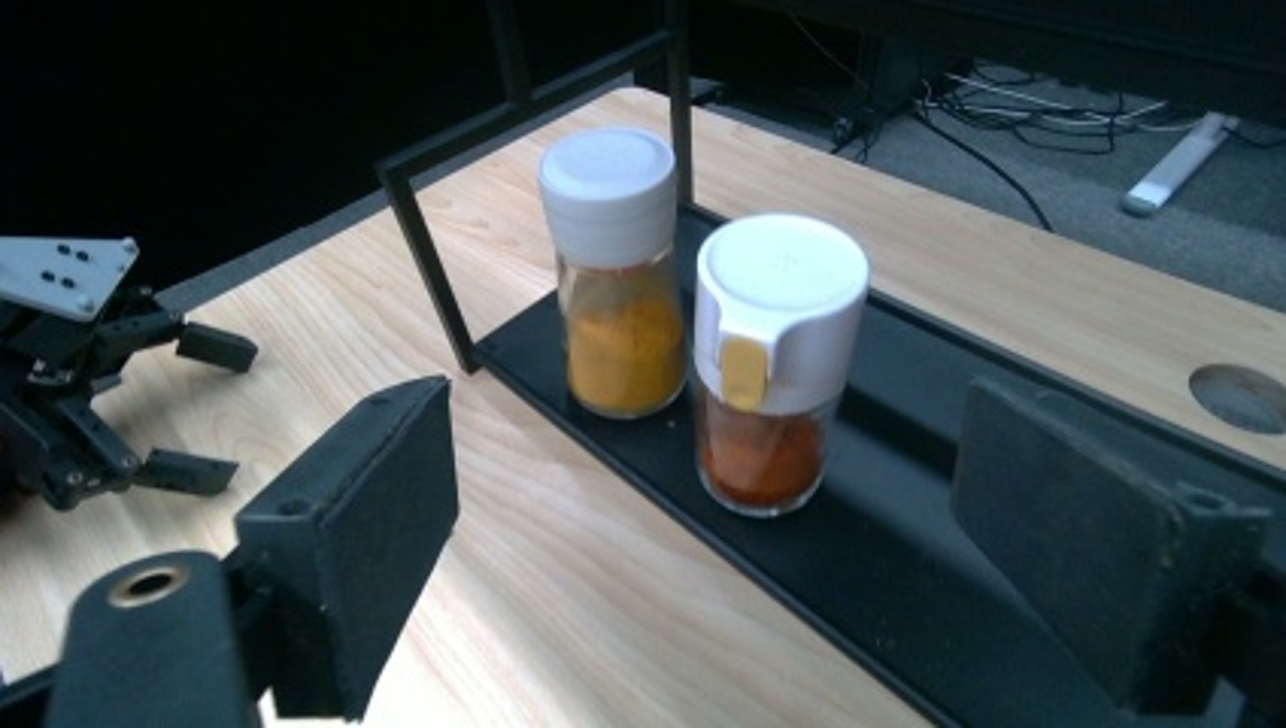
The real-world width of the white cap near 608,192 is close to 0.052 metres.
